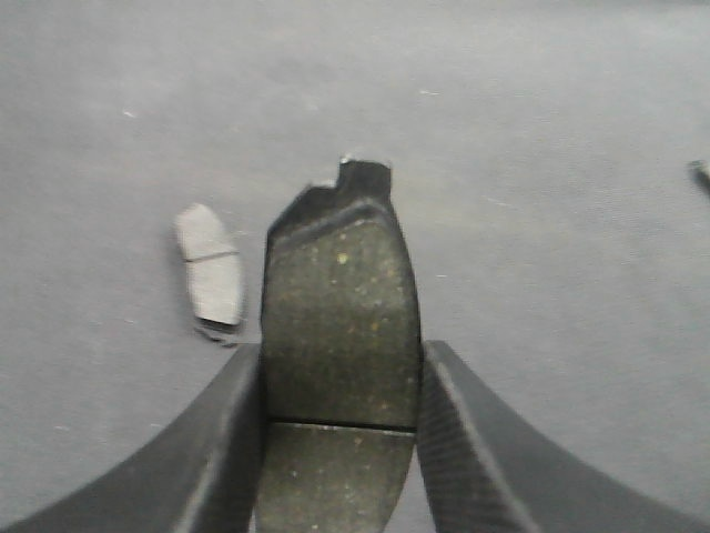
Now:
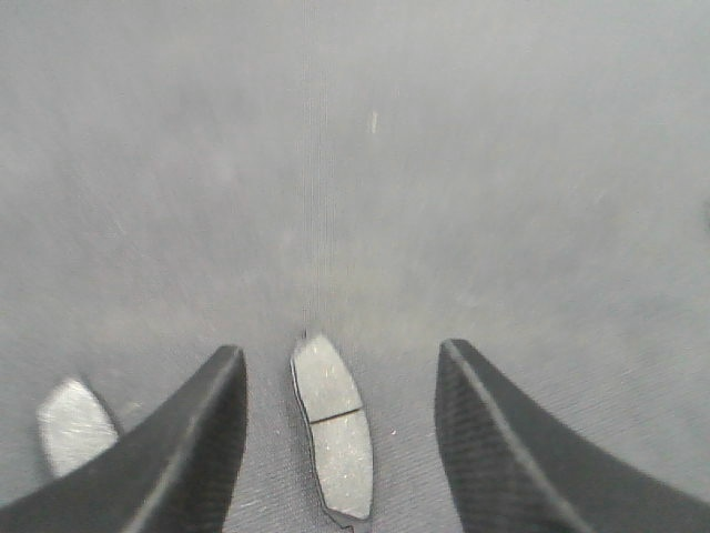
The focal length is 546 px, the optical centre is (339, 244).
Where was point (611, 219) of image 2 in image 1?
[612, 168]
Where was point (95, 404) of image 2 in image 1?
[216, 222]
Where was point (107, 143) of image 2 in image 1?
[225, 81]
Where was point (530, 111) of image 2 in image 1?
[545, 98]
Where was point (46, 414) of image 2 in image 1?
[180, 221]
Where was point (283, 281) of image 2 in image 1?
hidden
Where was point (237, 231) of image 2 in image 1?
[320, 142]
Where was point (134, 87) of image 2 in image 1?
[246, 53]
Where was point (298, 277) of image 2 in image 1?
hidden
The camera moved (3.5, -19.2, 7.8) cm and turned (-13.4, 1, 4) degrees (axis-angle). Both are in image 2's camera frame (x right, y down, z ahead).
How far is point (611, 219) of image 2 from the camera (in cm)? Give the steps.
In image 1: (612, 168)
Lens distortion: small
Without the rotation = (612, 168) rotated by (13.4, -1, -4) degrees = (607, 12)
Disparity in y = 12 - 219 = -207 px
Pixels from centre = 12 - 244 = -232 px
Depth = (focal length · move down - pixels from centre · move ahead) / disparity = (546 · (-19.2) - (-232) · 7.8) / (-207) = (-10483.2 - (-1809.6)) / (-207) = -8673.6 / (-207) = 41.9 cm
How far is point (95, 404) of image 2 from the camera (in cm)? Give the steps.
In image 1: (216, 222)
Lens distortion: small
Without the rotation = (216, 222) rotated by (13.4, -1, -4) degrees = (195, 100)
Disparity in y = 100 - 404 = -304 px
Pixels from centre = 100 - 244 = -144 px
Depth = (focal length · move down - pixels from centre · move ahead) / disparity = (546 · (-19.2) - (-144) · 7.8) / (-304) = (-10483.2 - (-1123.2)) / (-304) = -9360 / (-304) = 30.8 cm
